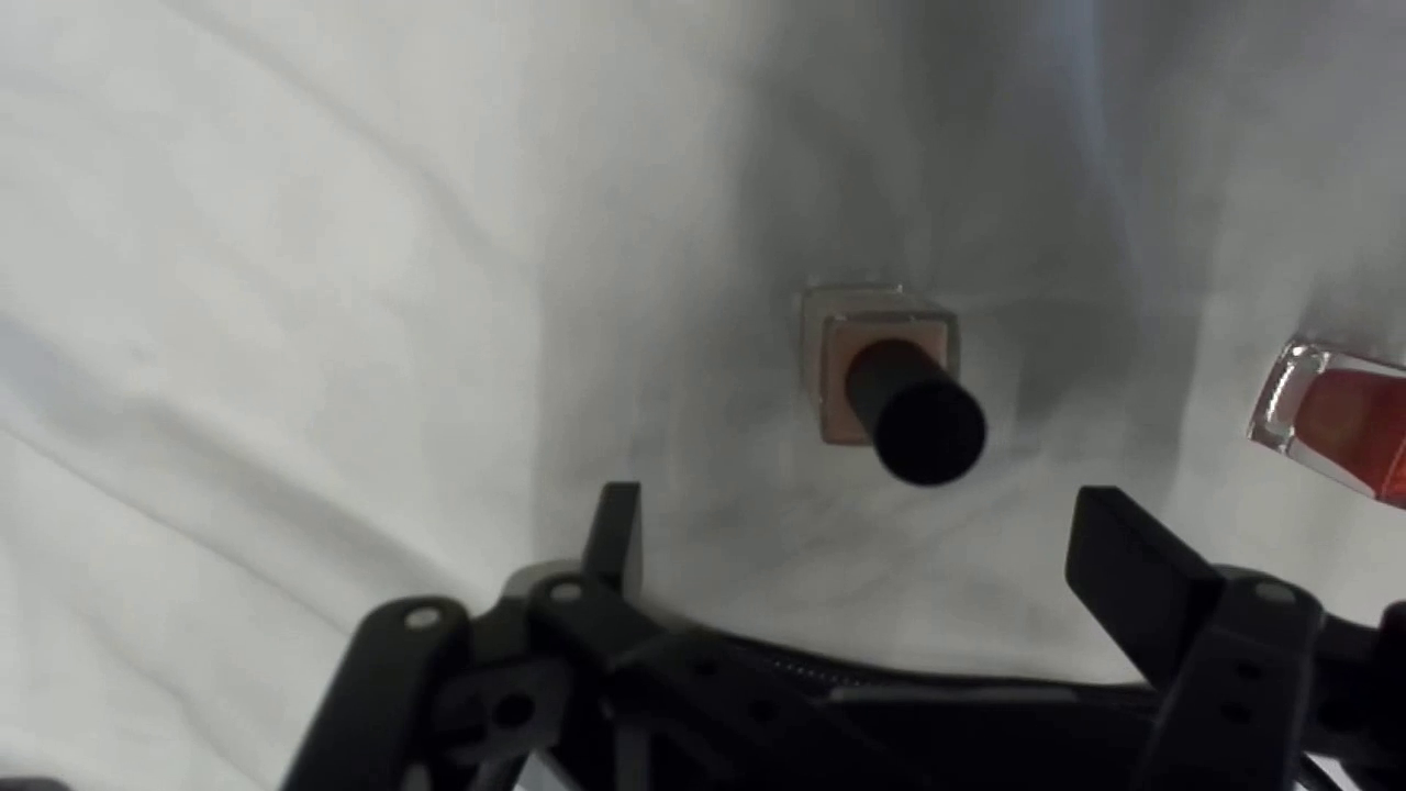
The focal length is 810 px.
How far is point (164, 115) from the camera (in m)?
0.189
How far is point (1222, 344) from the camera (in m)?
0.193
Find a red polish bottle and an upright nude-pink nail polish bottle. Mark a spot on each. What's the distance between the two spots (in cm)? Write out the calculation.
Red polish bottle: at (1346, 423), depth ≈ 17.2 cm
Upright nude-pink nail polish bottle: at (840, 385), depth ≈ 15.5 cm
Offset across the image ≈ 11.1 cm
Depth offset = 17.2 − 15.5 = 1.7 cm
Distance = √(offset across the image² + depth offset²) = √(11.1² + 1.7²) = 11.2 cm
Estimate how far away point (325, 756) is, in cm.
8.4
